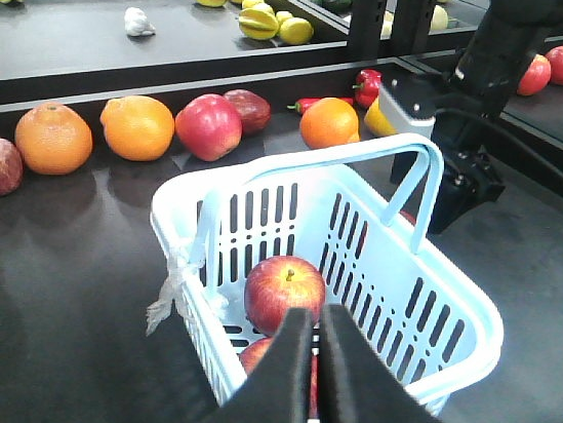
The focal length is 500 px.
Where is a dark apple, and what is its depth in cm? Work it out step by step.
Pixel: (283, 281)
Opposite edges: (245, 303), (323, 281)
Size in pixels = √((323 - 245)² + (303 - 281)²) = 81 px
Physical size ≈ 7.7 cm
Depth = focal length · physical size / size in pixels = 500 · 7.7 / 81 = 47.5 cm
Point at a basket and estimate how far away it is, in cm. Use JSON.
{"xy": [304, 204], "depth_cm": 51.8}
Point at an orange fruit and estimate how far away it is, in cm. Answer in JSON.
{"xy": [53, 137], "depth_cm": 63.9}
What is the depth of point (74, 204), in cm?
63.7
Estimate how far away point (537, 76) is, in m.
1.107
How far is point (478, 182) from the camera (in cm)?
44.8
